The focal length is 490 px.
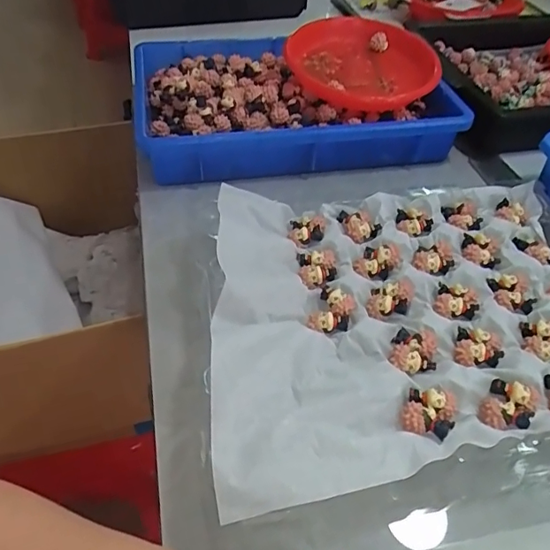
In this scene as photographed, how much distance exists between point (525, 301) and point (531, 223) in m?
0.10

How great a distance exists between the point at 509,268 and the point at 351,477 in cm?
23.9

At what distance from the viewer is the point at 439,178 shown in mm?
596

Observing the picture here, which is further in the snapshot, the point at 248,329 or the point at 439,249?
the point at 439,249

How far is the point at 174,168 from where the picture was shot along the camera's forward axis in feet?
1.69

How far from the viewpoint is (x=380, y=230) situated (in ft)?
1.46

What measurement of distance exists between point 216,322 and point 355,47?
44.9 cm

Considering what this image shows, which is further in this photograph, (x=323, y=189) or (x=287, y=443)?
(x=323, y=189)

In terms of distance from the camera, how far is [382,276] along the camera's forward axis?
416mm

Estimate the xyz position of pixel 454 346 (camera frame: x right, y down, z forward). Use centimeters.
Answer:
(13.1, 5.2, 36.1)

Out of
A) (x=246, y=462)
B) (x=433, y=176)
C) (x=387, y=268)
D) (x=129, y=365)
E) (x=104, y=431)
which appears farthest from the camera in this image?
(x=433, y=176)

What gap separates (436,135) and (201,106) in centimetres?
26.2

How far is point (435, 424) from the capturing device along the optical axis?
1.018 feet

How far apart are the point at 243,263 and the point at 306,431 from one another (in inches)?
5.34

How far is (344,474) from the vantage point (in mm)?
280

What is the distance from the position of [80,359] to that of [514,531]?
0.38 m

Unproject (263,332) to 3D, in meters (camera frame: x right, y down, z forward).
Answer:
(-0.008, 0.040, 0.349)

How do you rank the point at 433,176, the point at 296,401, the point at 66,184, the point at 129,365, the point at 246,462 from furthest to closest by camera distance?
the point at 66,184 > the point at 433,176 > the point at 129,365 > the point at 296,401 > the point at 246,462

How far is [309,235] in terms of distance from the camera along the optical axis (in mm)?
435

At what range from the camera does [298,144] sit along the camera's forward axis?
518 mm

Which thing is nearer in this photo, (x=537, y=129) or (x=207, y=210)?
(x=207, y=210)

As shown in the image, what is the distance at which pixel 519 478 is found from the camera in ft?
1.08

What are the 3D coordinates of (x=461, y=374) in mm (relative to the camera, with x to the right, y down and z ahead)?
(127, 68, 338)
